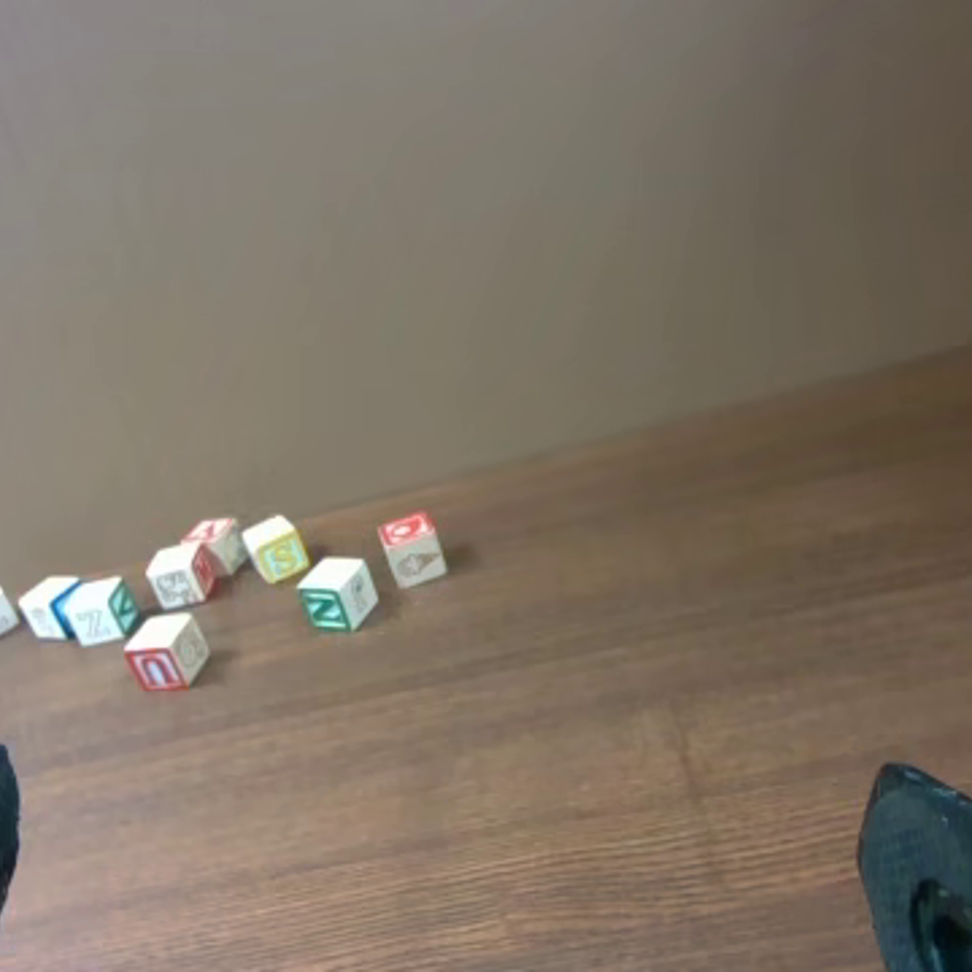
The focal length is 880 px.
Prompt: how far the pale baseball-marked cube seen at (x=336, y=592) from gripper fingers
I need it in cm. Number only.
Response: 38.6

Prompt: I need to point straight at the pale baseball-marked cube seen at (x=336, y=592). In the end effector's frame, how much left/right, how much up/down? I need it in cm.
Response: left 5.9; down 18.0

